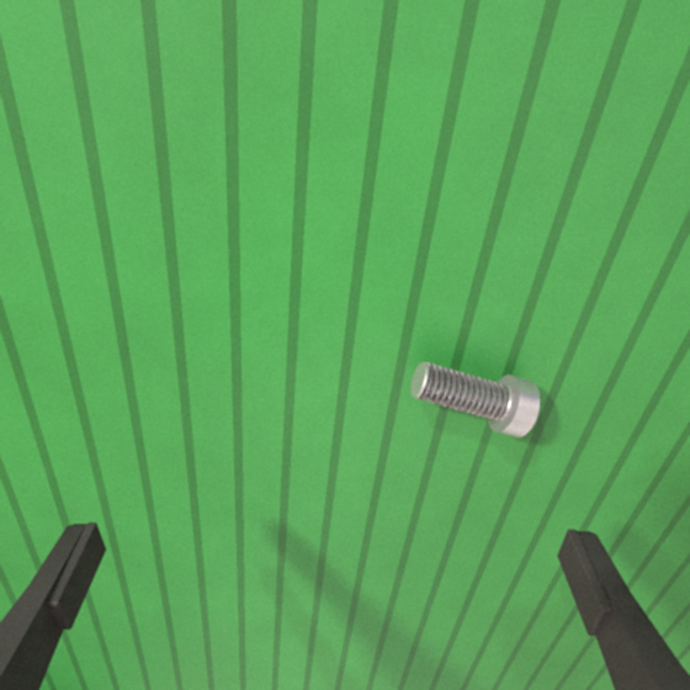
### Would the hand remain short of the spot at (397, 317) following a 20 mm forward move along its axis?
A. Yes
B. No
A

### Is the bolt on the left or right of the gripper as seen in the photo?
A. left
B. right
B

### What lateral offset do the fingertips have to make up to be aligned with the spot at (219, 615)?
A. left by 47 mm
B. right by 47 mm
A

